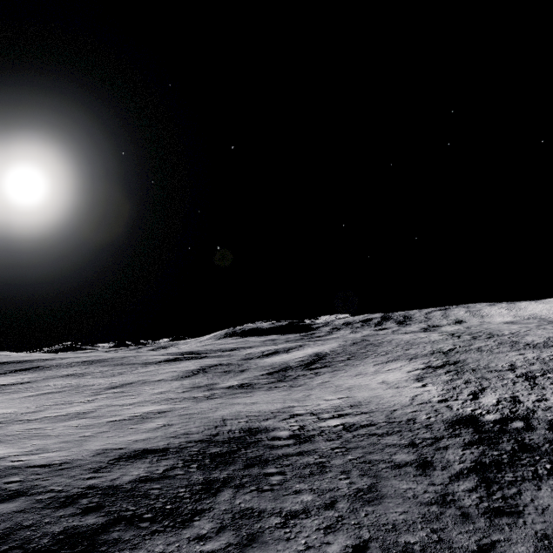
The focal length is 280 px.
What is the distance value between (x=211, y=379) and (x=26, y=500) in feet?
92.2

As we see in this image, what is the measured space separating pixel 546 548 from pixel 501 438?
305 inches

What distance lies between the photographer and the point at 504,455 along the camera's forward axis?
40.8 ft

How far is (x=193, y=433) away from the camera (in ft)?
52.9

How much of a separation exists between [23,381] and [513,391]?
207 feet

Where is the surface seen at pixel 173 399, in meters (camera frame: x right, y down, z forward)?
(-9.28, 11.22, 25.08)

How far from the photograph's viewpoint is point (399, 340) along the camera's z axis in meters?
59.4

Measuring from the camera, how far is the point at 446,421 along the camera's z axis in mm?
16613

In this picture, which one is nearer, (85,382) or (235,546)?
(235,546)

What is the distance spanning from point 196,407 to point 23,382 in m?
39.8

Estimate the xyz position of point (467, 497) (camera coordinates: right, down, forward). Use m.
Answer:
(6.70, 7.82, 9.75)

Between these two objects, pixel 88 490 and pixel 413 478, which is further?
pixel 413 478

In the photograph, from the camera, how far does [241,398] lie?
81.2 ft

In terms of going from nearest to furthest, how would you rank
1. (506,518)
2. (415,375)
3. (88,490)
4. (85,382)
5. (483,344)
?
(506,518) < (88,490) < (415,375) < (85,382) < (483,344)

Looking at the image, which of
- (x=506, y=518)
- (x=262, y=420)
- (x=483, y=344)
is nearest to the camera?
(x=506, y=518)

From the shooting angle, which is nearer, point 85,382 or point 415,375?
point 415,375

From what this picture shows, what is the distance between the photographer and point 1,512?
8422 millimetres

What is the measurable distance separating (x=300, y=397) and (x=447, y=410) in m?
11.2

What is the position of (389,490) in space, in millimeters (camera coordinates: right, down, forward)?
(4160, 7927, 10195)

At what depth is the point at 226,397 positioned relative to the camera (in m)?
25.2

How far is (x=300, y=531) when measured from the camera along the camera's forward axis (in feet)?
26.8

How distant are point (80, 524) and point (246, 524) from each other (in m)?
4.86

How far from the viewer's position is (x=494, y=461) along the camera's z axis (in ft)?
39.5
